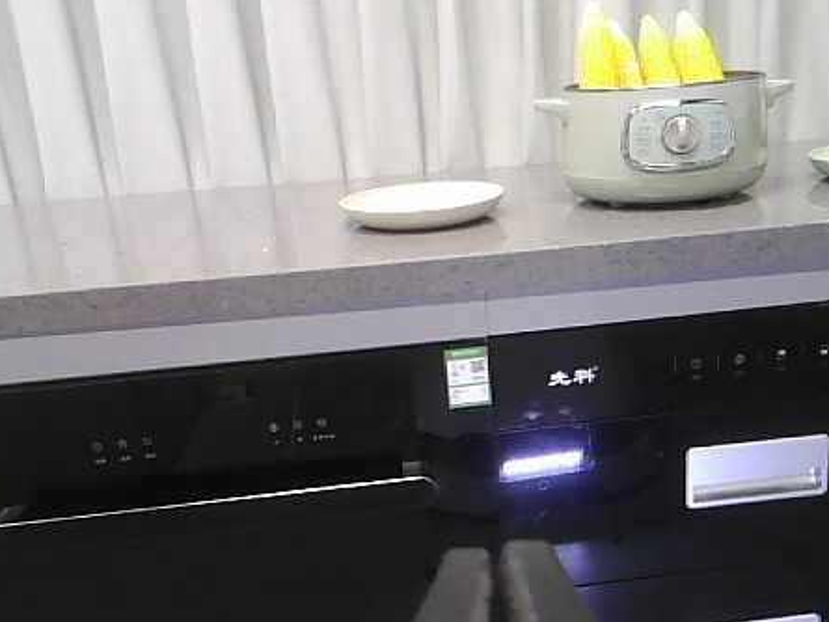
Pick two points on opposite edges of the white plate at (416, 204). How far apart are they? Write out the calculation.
Real size ≈ 18.8 cm
Edges: (339, 204), (496, 204)
Apparent size = 496 - 339 = 157 px
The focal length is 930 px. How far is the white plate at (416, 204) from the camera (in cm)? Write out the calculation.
Depth = focal length * real size / apparent size = 930 * 18.8 / 157 = 111.4 cm
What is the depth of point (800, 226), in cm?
93.4
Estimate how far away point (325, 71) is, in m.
1.446
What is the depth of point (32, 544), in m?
0.953
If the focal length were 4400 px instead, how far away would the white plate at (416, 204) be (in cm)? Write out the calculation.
Depth = focal length * real size / apparent size = 4400 * 18.8 / 157 = 526.9 cm
